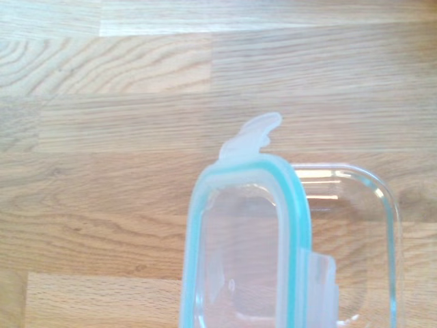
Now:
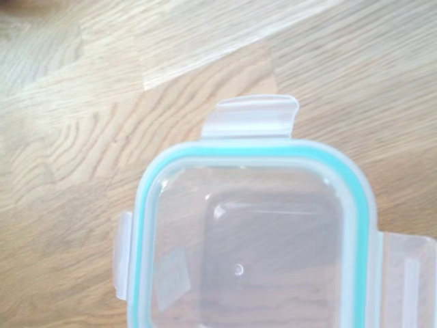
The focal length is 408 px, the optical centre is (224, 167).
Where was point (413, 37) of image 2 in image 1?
[312, 73]
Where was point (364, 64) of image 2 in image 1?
[275, 80]
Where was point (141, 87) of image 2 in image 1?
[97, 32]
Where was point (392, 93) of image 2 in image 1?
[287, 108]
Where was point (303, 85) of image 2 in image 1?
[229, 80]
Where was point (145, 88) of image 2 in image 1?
[99, 34]
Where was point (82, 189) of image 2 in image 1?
[17, 102]
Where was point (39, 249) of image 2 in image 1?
out of view
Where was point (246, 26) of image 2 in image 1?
[200, 17]
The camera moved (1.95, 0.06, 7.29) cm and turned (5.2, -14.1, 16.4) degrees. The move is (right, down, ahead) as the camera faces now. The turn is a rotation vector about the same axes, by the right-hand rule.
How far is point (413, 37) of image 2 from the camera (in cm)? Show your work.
Match in image 1: (312, 73)
Lens distortion: small
Without the rotation = (312, 73) rotated by (-5.2, 14.1, -16.4) degrees = (393, 68)
Disparity in y = 68 − 37 = 31 px
Pixels from centre = 68 − 167 = -99 px
Depth = (focal length × move down − pixels from centre × move ahead) / disparity = (408 × 0.06 − (-99) × 7.29) / 31 = (24.48 − (-721.71)) / 31 = 746.19 / 31 = 24.1 cm
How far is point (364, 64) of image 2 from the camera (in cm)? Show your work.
Match in image 1: (275, 80)
Lens distortion: small
Without the rotation = (275, 80) rotated by (-5.2, 14.1, -16.4) degrees = (356, 88)
Disparity in y = 88 − 64 = 24 px
Pixels from centre = 88 − 167 = -79 px
Depth = (focal length × move down − pixels from centre × move ahead) / disparity = (408 × 0.06 − (-79) × 7.29) / 24 = (24.48 − (-575.91)) / 24 = 600.39 / 24 = 25.0 cm
